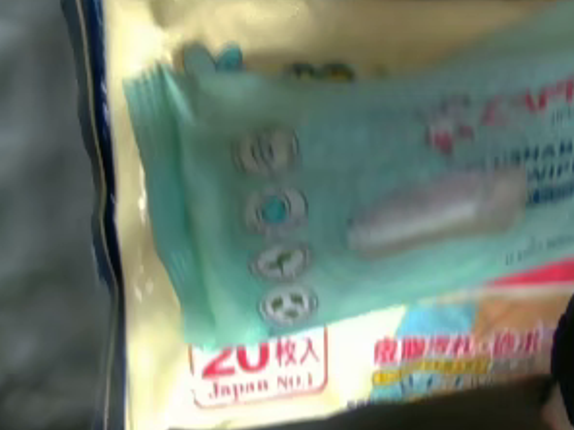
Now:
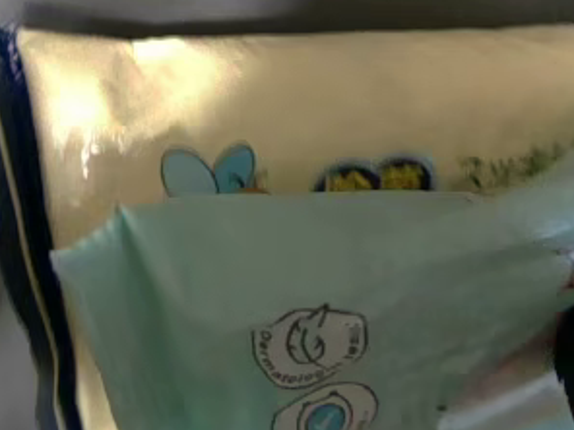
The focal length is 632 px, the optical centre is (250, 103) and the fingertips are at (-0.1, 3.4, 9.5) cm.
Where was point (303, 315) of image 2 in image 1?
[261, 130]
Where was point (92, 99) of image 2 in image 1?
[142, 12]
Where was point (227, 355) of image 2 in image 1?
[215, 150]
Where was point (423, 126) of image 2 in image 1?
[350, 45]
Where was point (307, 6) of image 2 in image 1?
out of view
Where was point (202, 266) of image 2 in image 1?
[205, 96]
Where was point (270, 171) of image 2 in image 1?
[251, 63]
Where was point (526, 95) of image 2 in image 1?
[416, 31]
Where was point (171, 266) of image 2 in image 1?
[186, 101]
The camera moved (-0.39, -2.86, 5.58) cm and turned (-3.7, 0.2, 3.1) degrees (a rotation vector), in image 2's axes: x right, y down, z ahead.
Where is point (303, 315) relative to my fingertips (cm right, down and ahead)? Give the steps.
Same point in image 1: (261, 130)
Lens distortion: small
Corrected for the turn = (261, 130) rotated by (3.7, -0.2, -3.1) degrees = (259, 89)
Parallax in y = 89 - 315 = -226 px
Pixels from centre = 89 - 103 = -14 px
Depth = (focal length * move down - pixels from centre * move ahead) / parallax = (632 * (-2.86) - (-14) * 5.58) / (-226) = (-1807.52 - (-78.12)) / (-226) = -1729.4 / (-226) = 7.7 cm
Right of the camera = (x - centre x) * depth / focal length = (303 - 250) * 7.7 / 632 = 0.6 cm
Down from the camera = (y - centre y) * depth / focal length = (315 - 103) * 7.7 / 632 = 2.6 cm
From the fingertips = (right, down, depth) - fingertips = (0.6, 2.6, 7.7) - (-0.1, 3.4, 9.5) = (0.7, -0.8, -1.8) cm
Would closing now pinch that exact spot? maybe
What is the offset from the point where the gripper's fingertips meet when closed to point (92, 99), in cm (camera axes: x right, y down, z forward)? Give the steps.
Same point in image 1: (142, 12)
Lens distortion: small
Corrected for the turn = (142, 12) rotated by (3.7, -0.2, -3.1) degrees = (133, -24)
Parallax in y = -24 - 99 = -123 px
Pixels from centre = -24 - 103 = -127 px
Depth = (focal length * move down - pixels from centre * move ahead) / parallax = (632 * (-2.86) - (-127) * 5.58) / (-123) = (-1807.52 - (-708.66)) / (-123) = -1098.86 / (-123) = 8.9 cm
Right of the camera = (x - centre x) * depth / focal length = (92 - 250) * 8.9 / 632 = -2.2 cm
Down from the camera = (y - centre y) * depth / focal length = (99 - 103) * 8.9 / 632 = -0.1 cm
From the fingertips = (right, down, depth) - fingertips = (-2.2, -0.1, 8.9) - (-0.1, 3.4, 9.5) = (-2.1, -3.5, -0.6) cm
Would closing now pinch that exact spot? no
